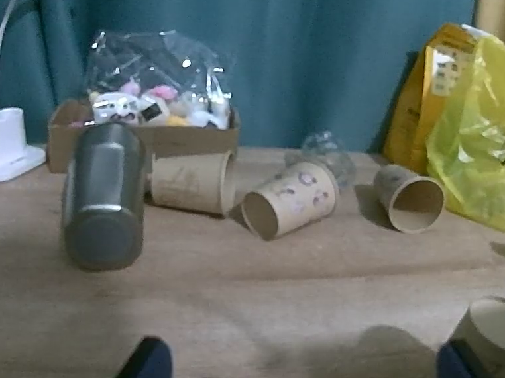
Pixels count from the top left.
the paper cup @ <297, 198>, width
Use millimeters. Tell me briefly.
roughly 58 millimetres
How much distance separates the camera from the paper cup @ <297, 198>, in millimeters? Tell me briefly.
Maybe 403 millimetres.
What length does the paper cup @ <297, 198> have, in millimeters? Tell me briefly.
close to 104 millimetres
